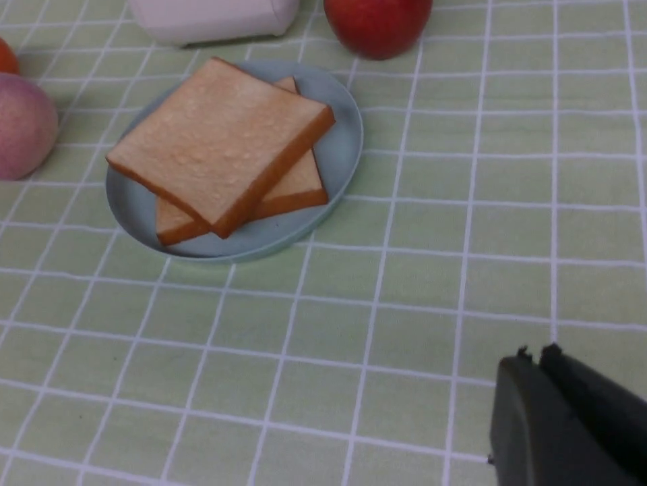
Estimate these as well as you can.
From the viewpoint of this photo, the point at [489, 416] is 31 cm away.
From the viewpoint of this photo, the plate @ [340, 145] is 43 cm away.
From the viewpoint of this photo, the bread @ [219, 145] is 41 cm away.
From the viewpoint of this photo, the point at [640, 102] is 40 cm away.
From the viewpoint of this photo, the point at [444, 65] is 46 cm away.
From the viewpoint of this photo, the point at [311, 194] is 40 cm away.
